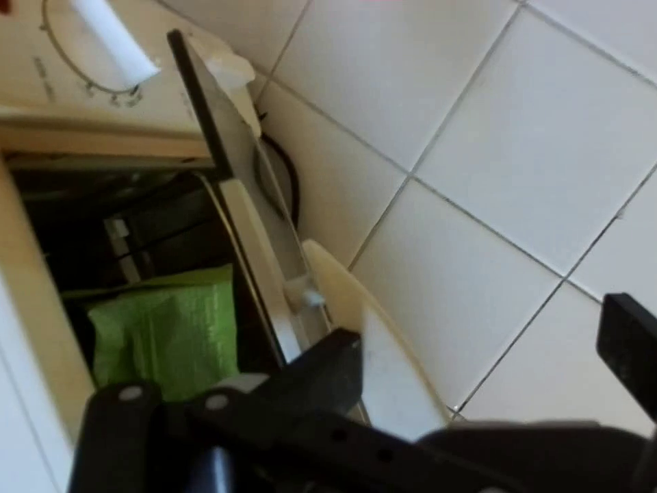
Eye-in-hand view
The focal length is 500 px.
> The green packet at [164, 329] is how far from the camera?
I'd estimate 10.8 in.
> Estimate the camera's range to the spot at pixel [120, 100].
Estimated at 8.2 in.
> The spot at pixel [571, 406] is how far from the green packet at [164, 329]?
Close to 9.5 in.
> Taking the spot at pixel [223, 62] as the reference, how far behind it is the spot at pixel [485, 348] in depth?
1.8 in farther.
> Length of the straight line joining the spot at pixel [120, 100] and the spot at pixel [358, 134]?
approx 5.8 in
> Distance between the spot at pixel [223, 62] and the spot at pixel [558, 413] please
Around 10.9 in, point to point.
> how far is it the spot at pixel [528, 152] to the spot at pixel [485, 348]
Roughly 4.8 in.
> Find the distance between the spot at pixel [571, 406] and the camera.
Roughly 11.5 in.
